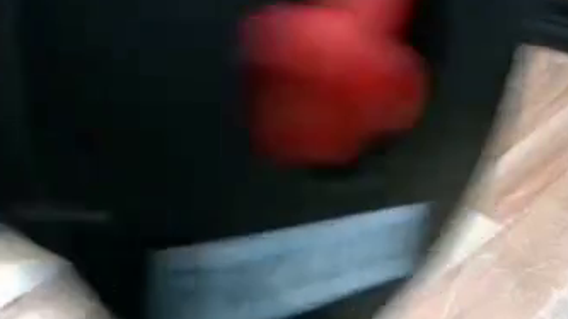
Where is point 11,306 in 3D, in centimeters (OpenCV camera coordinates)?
(-16.9, 9.0, 31.9)

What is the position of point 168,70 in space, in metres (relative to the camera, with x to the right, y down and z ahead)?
(-0.010, -0.008, 0.050)

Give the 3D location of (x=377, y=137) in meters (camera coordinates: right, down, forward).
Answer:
(0.009, -0.002, 0.057)

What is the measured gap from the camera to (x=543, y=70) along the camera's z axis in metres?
0.50

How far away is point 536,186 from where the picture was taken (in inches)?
15.05

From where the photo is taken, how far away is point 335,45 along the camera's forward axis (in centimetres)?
5.2

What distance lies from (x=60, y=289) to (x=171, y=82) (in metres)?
0.32

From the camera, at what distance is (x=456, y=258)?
13.19 inches

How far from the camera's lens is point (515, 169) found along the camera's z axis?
0.40 m

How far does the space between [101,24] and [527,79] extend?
19.53 inches

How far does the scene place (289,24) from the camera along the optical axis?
0.05m

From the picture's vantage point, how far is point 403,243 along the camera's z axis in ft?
0.21

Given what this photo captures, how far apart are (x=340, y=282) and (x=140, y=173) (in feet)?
0.08

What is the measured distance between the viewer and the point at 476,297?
1.022ft

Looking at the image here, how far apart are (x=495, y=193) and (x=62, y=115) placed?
36.8cm

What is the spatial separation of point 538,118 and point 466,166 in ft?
1.37

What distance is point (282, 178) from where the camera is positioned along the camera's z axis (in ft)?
0.18

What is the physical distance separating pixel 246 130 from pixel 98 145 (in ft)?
0.04
